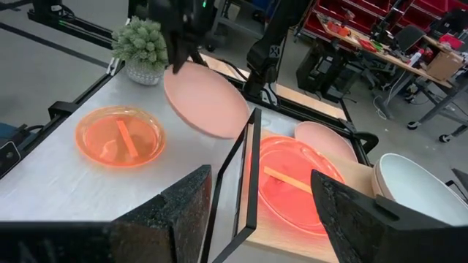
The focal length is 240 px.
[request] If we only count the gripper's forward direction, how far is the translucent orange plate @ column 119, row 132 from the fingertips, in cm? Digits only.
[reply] 33.0
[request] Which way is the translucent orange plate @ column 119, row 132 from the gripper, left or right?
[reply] left
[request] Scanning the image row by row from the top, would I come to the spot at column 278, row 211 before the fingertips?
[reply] no
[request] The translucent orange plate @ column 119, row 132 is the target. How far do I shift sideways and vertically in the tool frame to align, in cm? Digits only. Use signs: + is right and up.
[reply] [-23.1, -10.2]
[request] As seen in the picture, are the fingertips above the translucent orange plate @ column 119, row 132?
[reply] no
